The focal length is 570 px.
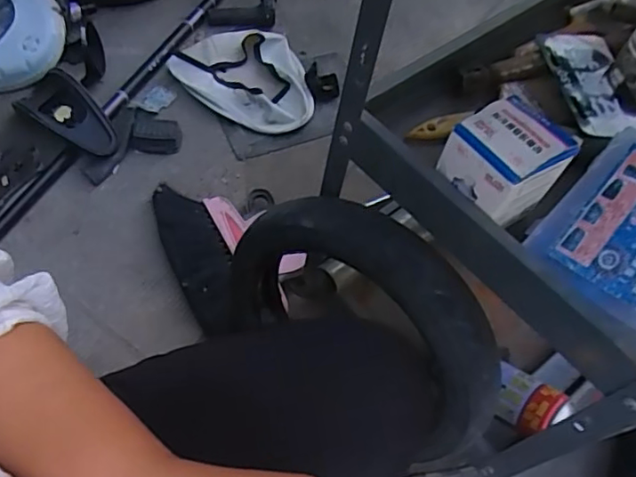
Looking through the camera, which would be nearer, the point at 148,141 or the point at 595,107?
the point at 595,107

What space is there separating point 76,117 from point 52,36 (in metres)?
0.192

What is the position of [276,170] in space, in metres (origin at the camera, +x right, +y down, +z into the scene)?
(-0.079, -0.124, 1.042)

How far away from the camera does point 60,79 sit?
984 mm

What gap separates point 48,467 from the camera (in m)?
0.229

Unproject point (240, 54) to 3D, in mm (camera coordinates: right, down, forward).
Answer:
(-165, -385, 1186)

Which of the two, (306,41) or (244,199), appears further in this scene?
(306,41)

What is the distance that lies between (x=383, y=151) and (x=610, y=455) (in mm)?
570

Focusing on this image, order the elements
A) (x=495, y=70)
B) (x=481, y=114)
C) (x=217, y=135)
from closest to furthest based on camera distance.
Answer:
(x=481, y=114) < (x=495, y=70) < (x=217, y=135)

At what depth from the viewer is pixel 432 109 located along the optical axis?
25.85 inches

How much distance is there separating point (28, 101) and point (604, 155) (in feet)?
3.030

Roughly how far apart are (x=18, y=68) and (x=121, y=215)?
1.245 feet

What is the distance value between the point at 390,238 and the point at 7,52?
0.869 m

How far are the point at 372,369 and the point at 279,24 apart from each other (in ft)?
2.780

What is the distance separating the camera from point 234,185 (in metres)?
1.023

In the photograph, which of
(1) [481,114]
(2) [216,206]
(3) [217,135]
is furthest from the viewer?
(3) [217,135]

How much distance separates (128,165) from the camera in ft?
3.289

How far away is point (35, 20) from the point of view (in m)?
1.028

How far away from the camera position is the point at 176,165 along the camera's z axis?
102.4 cm

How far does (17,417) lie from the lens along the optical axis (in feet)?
0.799

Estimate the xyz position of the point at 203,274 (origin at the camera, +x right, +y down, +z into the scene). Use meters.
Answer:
(-0.175, 0.054, 0.852)

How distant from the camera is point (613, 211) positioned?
1.734 feet

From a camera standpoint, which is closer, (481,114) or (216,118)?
(481,114)
